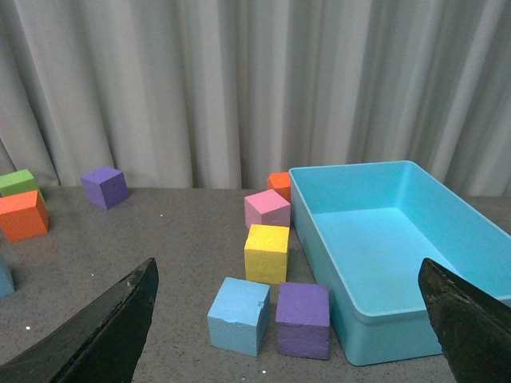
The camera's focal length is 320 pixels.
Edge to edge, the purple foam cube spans 58 millimeters.
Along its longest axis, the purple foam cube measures 82 millimeters.
